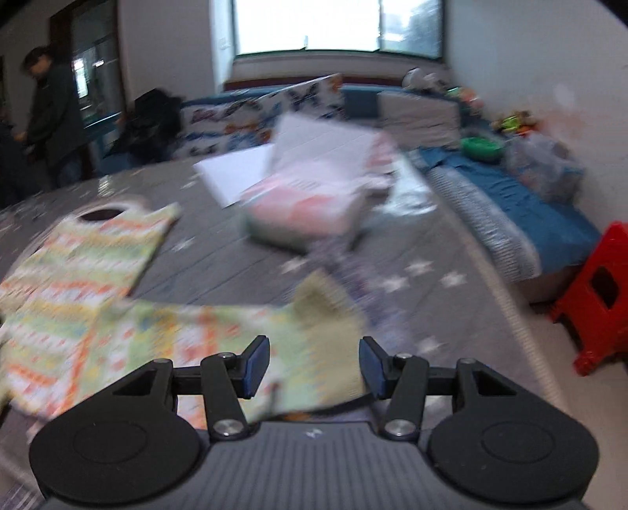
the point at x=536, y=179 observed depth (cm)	111.8
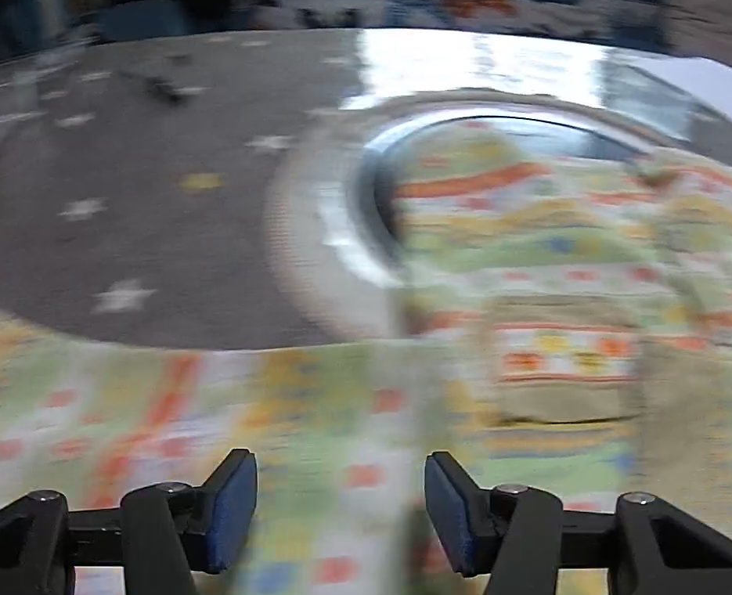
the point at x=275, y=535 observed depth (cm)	17.1
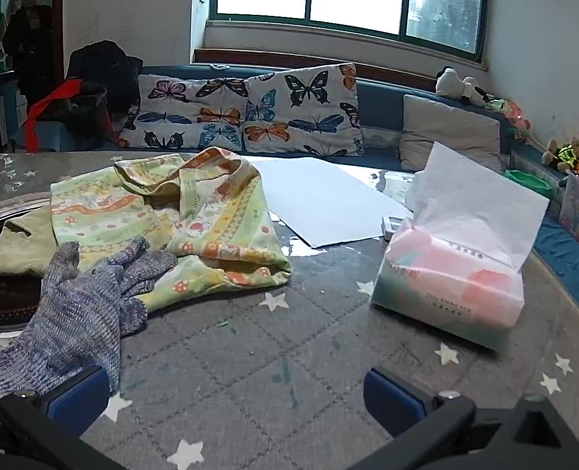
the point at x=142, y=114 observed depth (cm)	177.5
